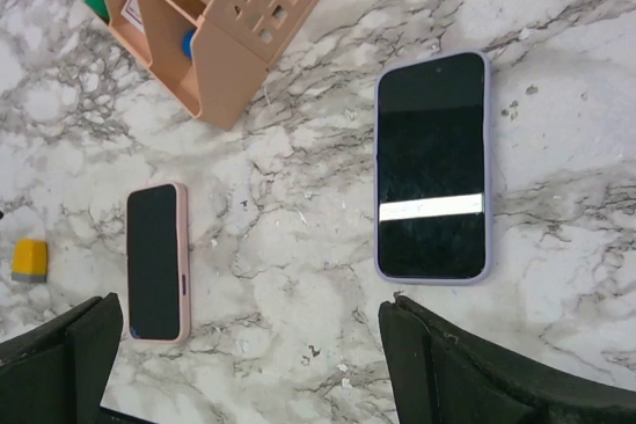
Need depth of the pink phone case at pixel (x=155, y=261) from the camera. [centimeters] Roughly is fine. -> About 43cm
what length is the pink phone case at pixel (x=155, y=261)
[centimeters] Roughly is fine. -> About 15cm
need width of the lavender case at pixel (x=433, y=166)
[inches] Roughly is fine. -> About 3in
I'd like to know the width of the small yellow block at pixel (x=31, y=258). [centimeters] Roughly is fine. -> About 4cm
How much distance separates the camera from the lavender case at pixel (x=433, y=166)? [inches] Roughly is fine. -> About 12in
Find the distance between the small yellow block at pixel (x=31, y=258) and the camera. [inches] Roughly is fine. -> About 21in
